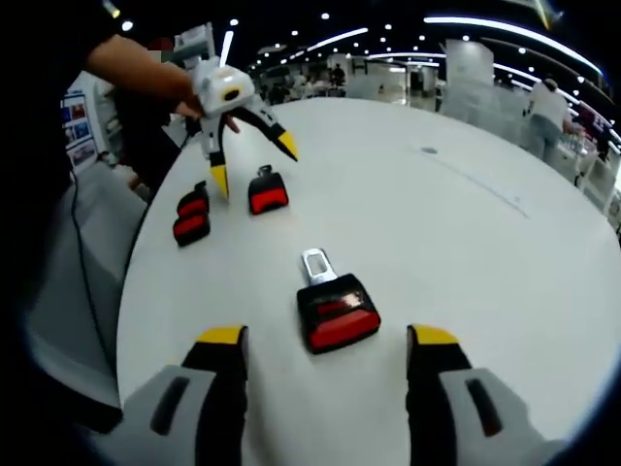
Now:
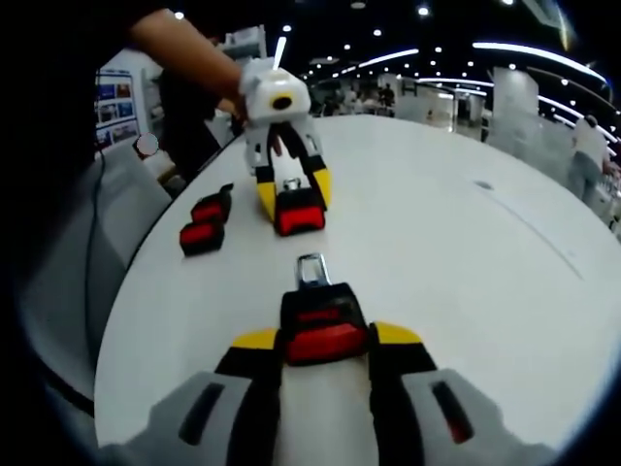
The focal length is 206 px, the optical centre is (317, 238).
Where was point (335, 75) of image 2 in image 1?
[283, 61]
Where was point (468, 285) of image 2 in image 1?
[418, 229]
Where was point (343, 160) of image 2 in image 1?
[300, 144]
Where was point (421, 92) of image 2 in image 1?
[372, 69]
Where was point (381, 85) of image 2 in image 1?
[331, 66]
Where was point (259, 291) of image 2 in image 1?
[251, 259]
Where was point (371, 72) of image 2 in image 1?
[319, 54]
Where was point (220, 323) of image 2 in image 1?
[225, 290]
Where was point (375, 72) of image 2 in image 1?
[323, 54]
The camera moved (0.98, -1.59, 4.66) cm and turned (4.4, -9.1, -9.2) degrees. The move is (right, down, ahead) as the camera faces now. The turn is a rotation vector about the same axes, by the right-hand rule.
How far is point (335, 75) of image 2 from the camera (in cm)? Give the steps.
Match in image 1: (283, 61)
Lens distortion: too large to triangulate
Estimated depth ≈ 450.7 cm
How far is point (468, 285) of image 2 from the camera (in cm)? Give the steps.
Match in image 1: (418, 229)
Lens distortion: too large to triangulate
Estimated depth ≈ 14.3 cm
